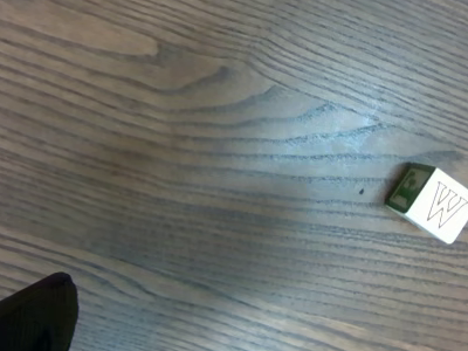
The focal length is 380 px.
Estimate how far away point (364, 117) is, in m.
0.22
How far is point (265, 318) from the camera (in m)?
0.22
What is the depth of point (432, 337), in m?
0.23
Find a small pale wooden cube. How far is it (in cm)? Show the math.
Position in the image: (431, 200)
Edge pixels: (401, 180), (466, 221)
Apparent span = √((466 - 401)² + (221 - 180)²) = 77 px
Actual span ≈ 3.9 cm
Depth = focal length × actual span / apparent span = 380 × 3.9 / 77 = 19.2 cm
